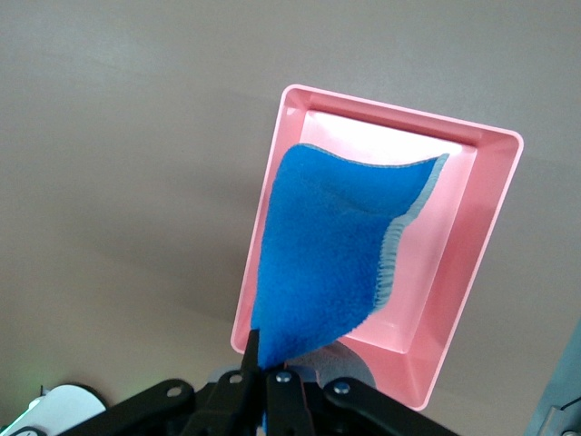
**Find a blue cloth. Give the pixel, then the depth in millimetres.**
<336, 245>, 134mm

